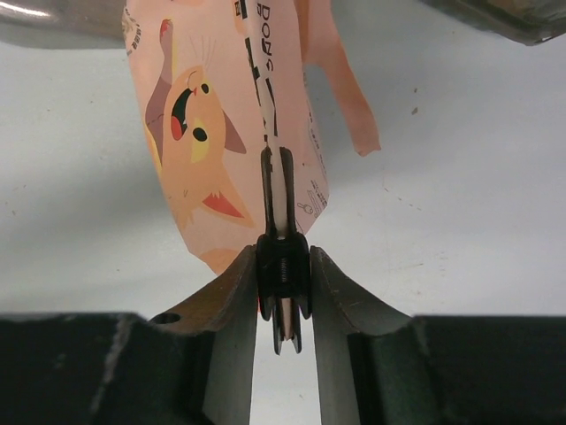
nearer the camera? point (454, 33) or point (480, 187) point (454, 33)
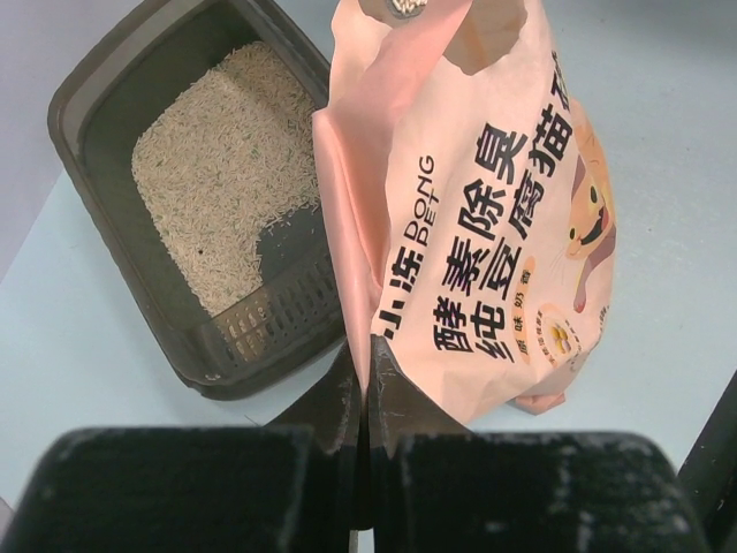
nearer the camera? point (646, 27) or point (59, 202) point (646, 27)
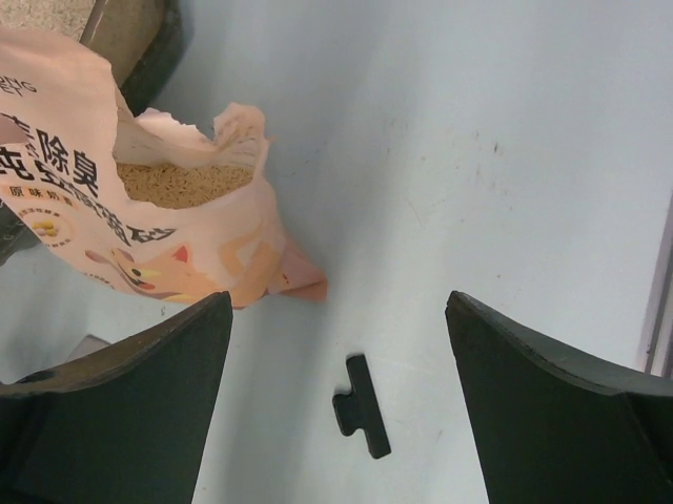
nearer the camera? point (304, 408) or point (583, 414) point (583, 414)
